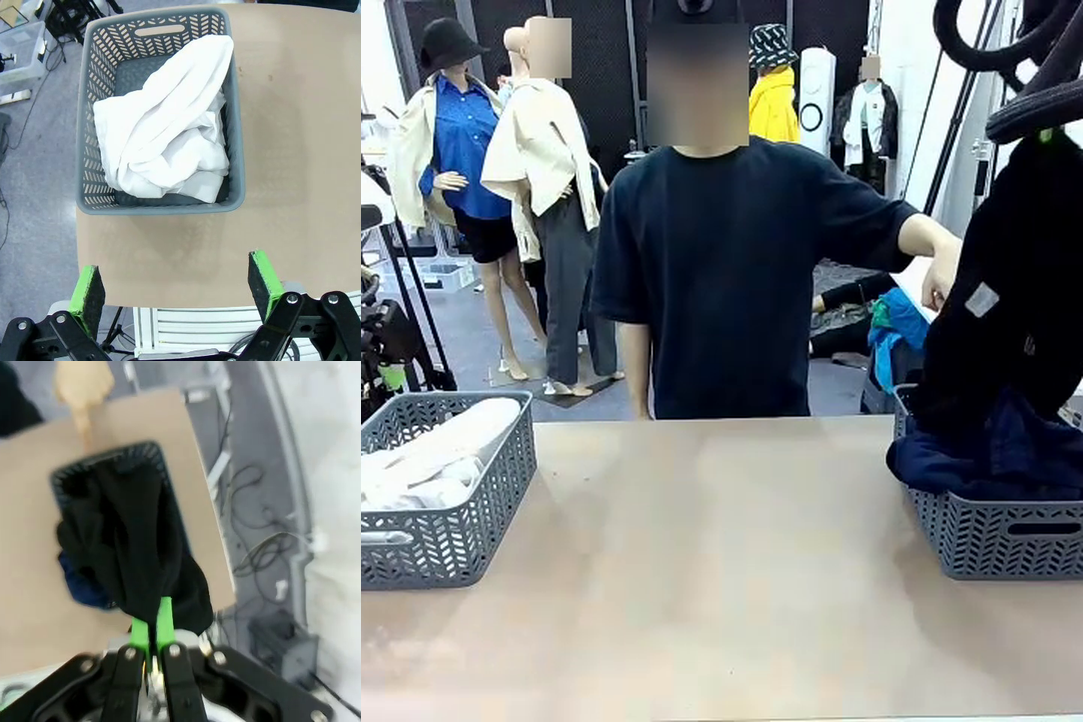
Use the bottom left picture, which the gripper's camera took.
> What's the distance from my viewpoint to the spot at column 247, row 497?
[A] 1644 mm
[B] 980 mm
A
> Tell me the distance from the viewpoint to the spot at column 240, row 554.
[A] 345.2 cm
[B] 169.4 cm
B
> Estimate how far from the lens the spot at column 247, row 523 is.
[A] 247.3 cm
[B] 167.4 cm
B
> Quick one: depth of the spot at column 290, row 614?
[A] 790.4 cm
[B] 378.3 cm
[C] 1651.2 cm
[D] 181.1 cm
D
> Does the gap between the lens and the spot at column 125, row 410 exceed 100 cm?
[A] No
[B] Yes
A
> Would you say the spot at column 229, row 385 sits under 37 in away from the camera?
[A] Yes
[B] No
B
